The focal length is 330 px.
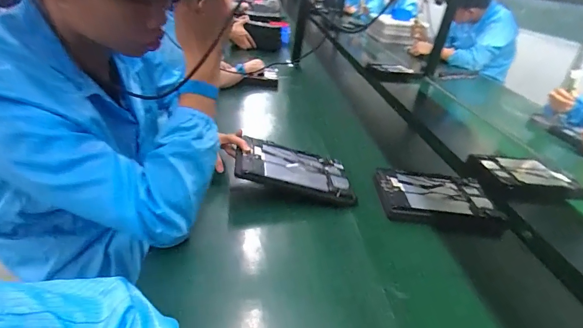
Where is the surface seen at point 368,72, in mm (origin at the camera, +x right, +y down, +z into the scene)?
(367, -435, 1591)

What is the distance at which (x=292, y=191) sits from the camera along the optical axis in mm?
639

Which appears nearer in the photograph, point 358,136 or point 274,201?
point 274,201

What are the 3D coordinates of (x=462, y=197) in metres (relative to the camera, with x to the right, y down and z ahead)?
(0.367, 0.073, 0.717)

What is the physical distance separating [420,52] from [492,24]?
39.8 centimetres

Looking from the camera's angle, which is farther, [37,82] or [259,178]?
[259,178]

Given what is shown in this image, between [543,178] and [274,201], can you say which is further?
[543,178]

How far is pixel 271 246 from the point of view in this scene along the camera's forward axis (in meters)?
0.567

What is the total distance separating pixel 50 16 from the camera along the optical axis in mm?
478

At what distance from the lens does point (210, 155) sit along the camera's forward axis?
0.512 metres

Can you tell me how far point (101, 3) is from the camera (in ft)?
1.397

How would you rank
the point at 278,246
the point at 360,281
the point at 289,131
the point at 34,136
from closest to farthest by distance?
the point at 34,136
the point at 360,281
the point at 278,246
the point at 289,131

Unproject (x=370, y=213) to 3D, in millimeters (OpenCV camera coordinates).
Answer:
(151, 96, 642)

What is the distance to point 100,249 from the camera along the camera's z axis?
65.1 cm

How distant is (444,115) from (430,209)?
1.518 metres

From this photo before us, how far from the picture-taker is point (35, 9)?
47.3 centimetres

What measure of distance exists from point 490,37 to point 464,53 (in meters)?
0.182

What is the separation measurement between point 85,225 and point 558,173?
1.095 metres

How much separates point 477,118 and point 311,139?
1223mm

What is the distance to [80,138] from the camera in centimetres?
46.2

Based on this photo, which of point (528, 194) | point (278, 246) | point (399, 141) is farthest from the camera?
point (399, 141)

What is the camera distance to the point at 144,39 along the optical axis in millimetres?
484

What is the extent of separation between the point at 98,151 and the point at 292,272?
338mm
